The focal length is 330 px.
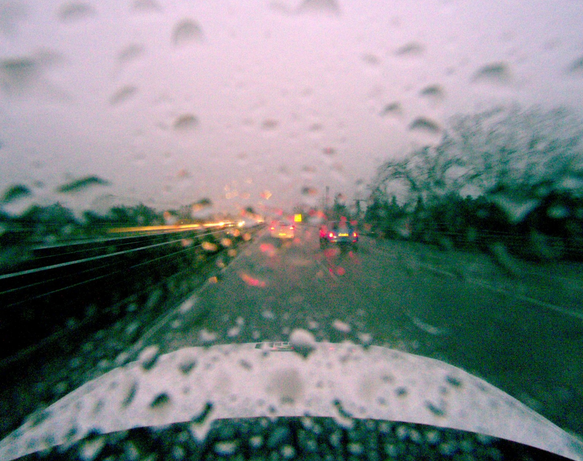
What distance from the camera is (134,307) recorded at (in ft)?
19.1

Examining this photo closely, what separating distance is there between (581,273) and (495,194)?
25.7 m

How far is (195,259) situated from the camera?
11.6 m

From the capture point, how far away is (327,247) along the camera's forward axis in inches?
612

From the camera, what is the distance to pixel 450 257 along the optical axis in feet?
41.9

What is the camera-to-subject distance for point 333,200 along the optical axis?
15666mm

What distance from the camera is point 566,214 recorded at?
1840cm

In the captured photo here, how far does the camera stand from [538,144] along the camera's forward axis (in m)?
25.3

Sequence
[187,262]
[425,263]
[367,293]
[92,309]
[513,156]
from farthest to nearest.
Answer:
[513,156] → [425,263] → [187,262] → [367,293] → [92,309]

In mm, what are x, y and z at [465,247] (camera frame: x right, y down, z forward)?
(9203, 861, 17737)

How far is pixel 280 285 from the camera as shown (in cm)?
761

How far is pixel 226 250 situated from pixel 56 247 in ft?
32.6

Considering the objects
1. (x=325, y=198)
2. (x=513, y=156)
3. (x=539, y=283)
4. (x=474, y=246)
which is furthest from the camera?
(x=513, y=156)

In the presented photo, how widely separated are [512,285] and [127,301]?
8097mm

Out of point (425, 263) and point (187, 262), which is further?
point (425, 263)

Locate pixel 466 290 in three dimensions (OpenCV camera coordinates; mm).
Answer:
(3732, 1255, 7207)

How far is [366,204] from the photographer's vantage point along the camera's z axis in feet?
50.9

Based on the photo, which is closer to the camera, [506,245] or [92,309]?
[92,309]

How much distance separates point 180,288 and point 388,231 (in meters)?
10.7

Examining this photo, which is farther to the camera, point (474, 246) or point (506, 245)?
point (474, 246)

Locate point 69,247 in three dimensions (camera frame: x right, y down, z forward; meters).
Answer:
(-4.44, 0.32, 6.32)

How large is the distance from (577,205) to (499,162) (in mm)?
5683

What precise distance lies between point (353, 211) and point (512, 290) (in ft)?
28.7
